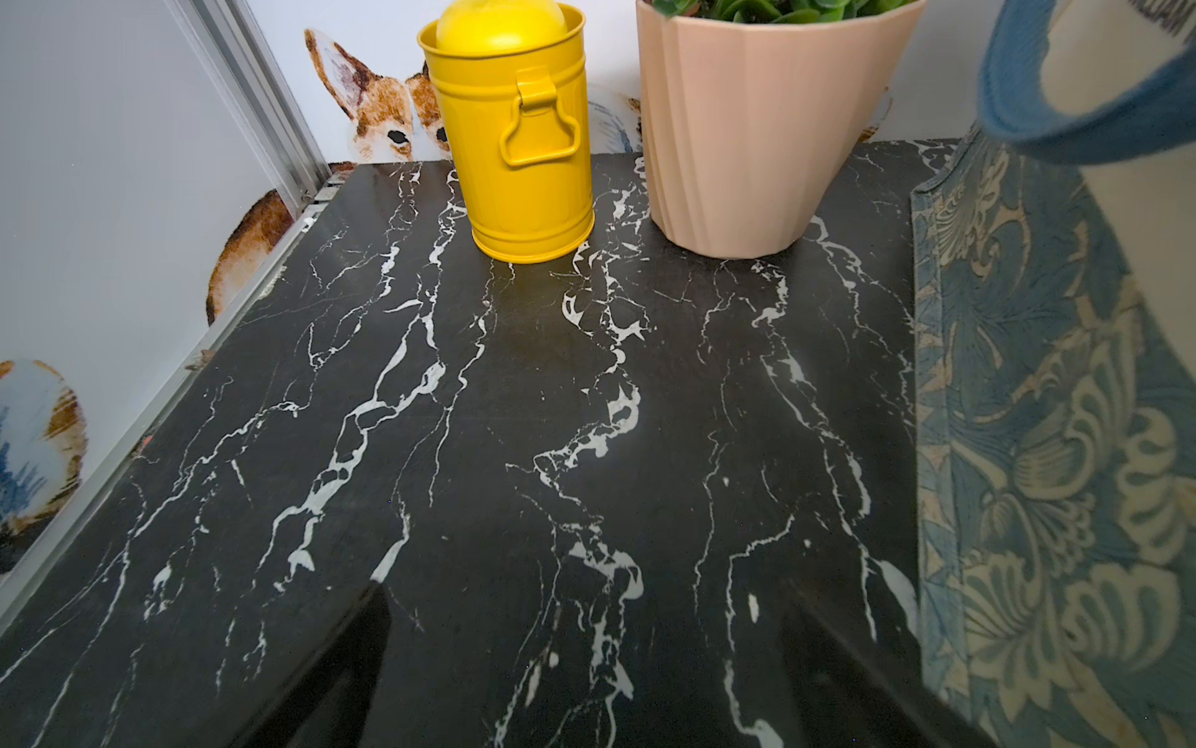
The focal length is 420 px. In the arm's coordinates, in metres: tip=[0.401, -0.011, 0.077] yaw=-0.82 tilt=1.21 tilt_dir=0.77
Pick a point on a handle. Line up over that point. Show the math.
Handle: at (537, 97)
Where the gripper would land: (594, 661)
Gap right in the picture ≈ -0.021 m
Gap up in the picture ≈ 0.209 m
Picture right, in the arm's axes = (cos(yaw), sin(yaw)) = (cos(-0.82), sin(-0.82)) = (0.682, -0.731)
Picture up, in the arm's axes = (-sin(yaw), cos(yaw)) = (0.731, 0.682)
Move = gap right × picture right + gap up × picture up = -0.021 × (0.682, -0.731) + 0.209 × (0.731, 0.682) = (0.138, 0.158) m
Goal = tip + move = (0.401, -0.011) + (0.138, 0.158) = (0.539, 0.147) m
Distance to move = √(0.138² + 0.158²) = 0.210 m
Lined up before moving (within 0.02 m)? 0.210 ≥ 0.02, so no
